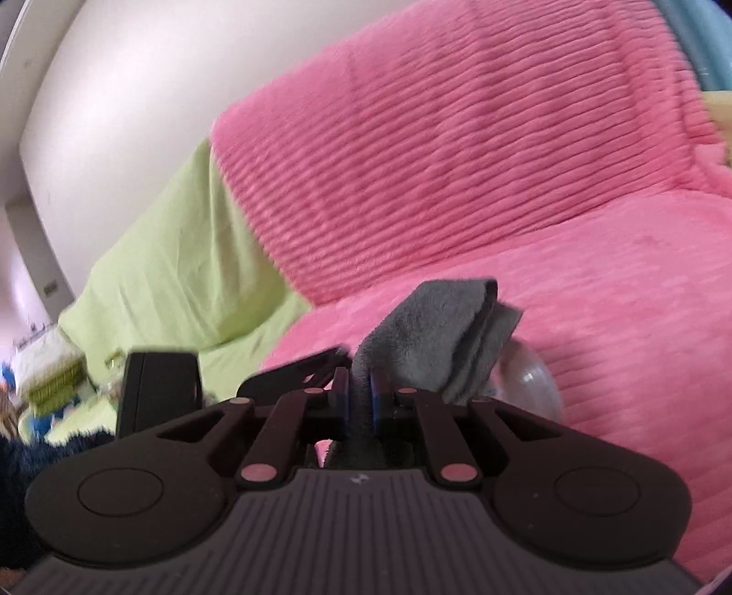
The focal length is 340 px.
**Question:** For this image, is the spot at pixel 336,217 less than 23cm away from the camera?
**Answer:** nope

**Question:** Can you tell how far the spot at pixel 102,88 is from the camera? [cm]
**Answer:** 84.9cm from the camera.

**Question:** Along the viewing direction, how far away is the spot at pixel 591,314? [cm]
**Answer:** Around 26.8cm.

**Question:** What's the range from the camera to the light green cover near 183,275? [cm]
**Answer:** Around 77.5cm.

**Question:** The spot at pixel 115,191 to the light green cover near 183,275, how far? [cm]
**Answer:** About 63.7cm.

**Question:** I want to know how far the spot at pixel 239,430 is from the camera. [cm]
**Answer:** 7.4cm, roughly.

